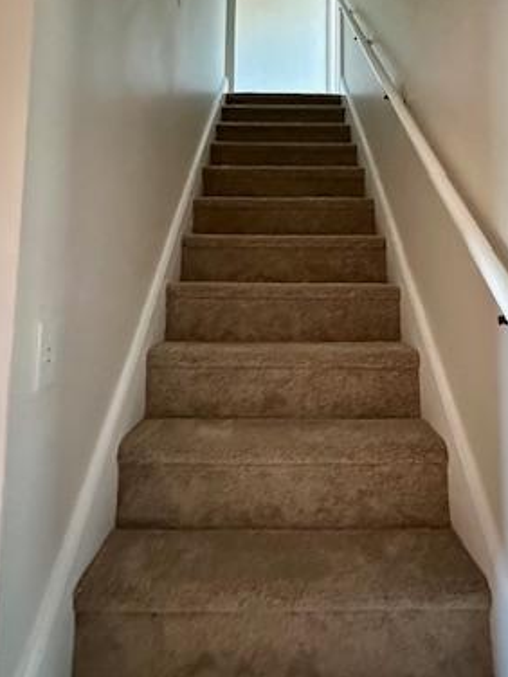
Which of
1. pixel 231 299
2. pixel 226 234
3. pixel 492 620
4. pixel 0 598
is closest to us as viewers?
pixel 0 598

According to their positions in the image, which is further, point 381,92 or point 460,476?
point 381,92

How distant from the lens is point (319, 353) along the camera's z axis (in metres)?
1.64

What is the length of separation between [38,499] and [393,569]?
29.2 inches

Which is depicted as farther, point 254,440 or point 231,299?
point 231,299

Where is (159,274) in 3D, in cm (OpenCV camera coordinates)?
(-33, -24, 186)

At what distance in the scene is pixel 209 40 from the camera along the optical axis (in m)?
2.99

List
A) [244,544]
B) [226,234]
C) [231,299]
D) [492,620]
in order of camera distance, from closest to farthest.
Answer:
[492,620], [244,544], [231,299], [226,234]

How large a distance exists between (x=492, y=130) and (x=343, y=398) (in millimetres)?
902

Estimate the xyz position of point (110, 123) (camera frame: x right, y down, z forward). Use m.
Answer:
(-0.37, -0.55, 1.30)

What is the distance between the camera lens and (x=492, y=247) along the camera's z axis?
3.26 ft

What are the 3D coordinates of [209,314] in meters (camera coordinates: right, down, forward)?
(-0.15, -0.10, 1.92)

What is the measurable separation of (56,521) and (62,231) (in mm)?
566

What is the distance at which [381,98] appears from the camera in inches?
88.1

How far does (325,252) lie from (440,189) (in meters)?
0.98

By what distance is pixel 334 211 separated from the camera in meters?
2.34

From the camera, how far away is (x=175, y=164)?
2120mm

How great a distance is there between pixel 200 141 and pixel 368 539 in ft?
6.92

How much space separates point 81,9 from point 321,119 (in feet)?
8.17

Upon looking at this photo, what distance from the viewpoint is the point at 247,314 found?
6.20 ft

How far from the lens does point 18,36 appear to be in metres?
0.84

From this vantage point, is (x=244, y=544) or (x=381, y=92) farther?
(x=381, y=92)

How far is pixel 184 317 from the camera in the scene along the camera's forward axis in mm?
1927
